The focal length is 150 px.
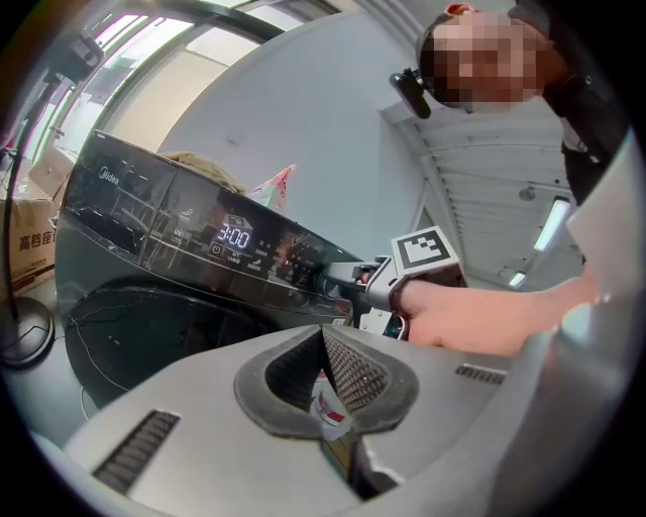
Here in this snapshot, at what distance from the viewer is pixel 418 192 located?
169.8 centimetres

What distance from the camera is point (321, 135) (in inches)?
36.70

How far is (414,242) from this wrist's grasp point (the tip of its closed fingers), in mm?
137

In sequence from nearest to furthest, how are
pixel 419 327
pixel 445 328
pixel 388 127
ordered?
pixel 445 328 < pixel 419 327 < pixel 388 127

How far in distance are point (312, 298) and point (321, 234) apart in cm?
89.2

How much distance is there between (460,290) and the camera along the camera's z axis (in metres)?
0.118

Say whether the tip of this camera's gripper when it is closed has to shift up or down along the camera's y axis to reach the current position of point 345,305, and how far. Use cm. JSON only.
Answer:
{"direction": "down", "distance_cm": 5.8}

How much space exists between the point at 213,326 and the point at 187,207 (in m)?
0.153

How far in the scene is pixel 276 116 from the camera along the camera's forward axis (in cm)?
75.5

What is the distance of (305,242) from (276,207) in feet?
0.780

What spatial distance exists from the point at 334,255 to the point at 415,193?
1.970 metres

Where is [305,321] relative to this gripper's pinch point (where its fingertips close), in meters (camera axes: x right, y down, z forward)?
(-0.036, 0.069, 0.153)

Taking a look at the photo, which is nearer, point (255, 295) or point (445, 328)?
point (445, 328)

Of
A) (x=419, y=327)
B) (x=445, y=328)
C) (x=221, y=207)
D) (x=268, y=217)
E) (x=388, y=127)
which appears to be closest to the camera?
(x=445, y=328)

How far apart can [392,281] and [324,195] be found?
102.1cm

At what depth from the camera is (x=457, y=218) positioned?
91.58 inches

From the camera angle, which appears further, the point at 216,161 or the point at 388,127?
the point at 388,127

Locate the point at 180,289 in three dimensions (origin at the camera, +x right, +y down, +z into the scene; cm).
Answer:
(-17.8, 4.4, 15.0)

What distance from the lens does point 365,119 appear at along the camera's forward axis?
1070mm

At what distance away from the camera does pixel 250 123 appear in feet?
2.300

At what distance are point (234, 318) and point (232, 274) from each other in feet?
0.197

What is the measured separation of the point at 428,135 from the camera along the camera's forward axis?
1.283 metres

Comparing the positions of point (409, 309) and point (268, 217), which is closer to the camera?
point (409, 309)

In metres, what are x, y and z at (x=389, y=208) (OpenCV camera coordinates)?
(0.703, -0.472, 1.450)

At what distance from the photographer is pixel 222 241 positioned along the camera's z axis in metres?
0.176

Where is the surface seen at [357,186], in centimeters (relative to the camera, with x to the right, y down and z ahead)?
(31.1, -57.1, 119.2)

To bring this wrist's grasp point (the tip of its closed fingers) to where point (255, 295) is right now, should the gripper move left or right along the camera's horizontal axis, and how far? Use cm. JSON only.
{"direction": "left", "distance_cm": 10.3}
